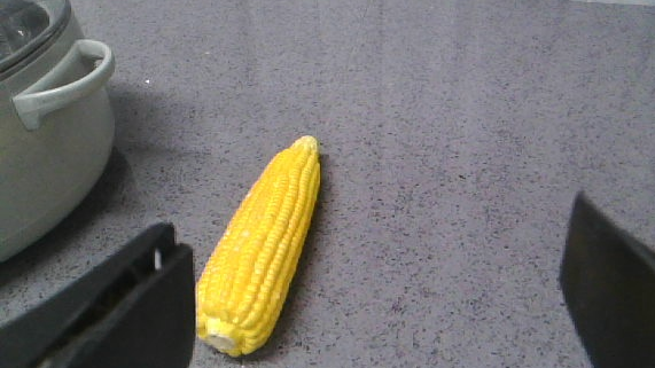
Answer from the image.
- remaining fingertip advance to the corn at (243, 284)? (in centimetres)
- 16.3 centimetres
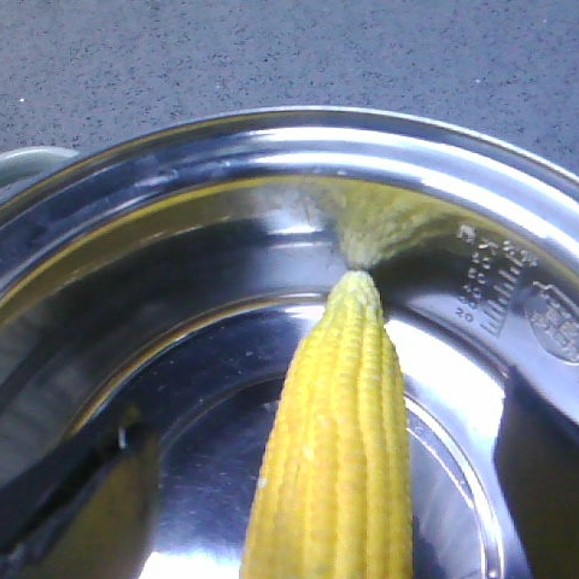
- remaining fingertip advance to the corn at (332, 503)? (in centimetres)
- 0.8 centimetres
